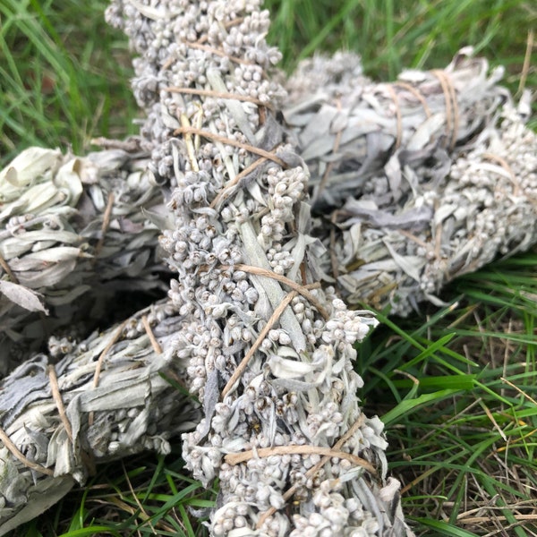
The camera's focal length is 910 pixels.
Operator: Could you check if the white sage smudge stick at (x=384, y=118) is closer to the camera than 700 millimetres?
Robot: yes
Operator: Check whether the distance from the camera to the spot at (x=320, y=113) exceeds 610 millimetres.
Robot: no
Operator: Give me the range from the camera to the spot at (x=483, y=392).
Robot: 255 millimetres
Operator: is the camera less than 100 millimetres away from the spot at (x=532, y=230)
Robot: no
Operator: I want to know how far the spot at (x=532, y=230) is from the white sage smudge stick at (x=384, y=118).
Robot: 56 millimetres
Operator: Depth of the spot at (x=259, y=65) from the viewer?
Robot: 250 millimetres
